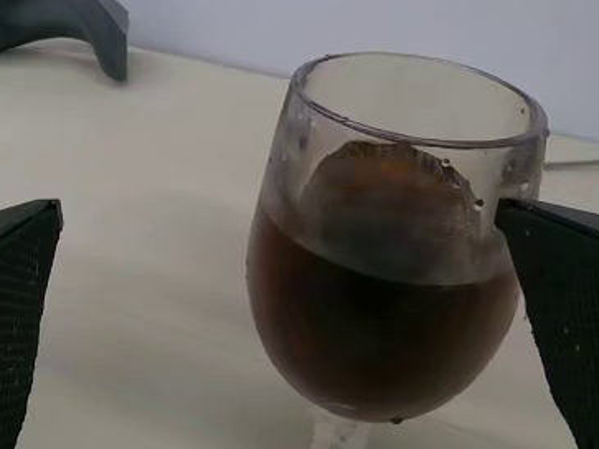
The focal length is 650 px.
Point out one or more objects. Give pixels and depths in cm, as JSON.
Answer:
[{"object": "drink", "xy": [380, 326], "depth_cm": 15.5}]

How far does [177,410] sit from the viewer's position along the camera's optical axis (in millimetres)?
293

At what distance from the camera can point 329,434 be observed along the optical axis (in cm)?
23.4

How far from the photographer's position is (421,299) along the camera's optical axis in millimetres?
152

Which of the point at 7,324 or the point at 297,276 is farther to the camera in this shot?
the point at 297,276

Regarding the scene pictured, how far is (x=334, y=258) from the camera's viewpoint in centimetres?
15.4

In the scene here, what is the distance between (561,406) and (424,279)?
58 mm

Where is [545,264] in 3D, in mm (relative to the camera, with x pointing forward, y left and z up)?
(97, -34, -5)

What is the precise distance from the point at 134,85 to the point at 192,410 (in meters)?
0.390

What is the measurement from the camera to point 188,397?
300 mm

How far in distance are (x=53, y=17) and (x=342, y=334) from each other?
0.520m

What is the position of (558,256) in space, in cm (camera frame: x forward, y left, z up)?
(9.4, -3.5, -0.4)

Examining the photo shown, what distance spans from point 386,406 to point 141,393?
15.9 centimetres

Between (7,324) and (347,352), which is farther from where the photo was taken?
(347,352)

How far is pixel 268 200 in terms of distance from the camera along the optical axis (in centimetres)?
17.2

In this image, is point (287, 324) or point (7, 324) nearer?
point (7, 324)

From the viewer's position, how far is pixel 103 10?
1.799 ft

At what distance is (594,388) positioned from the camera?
8.6cm
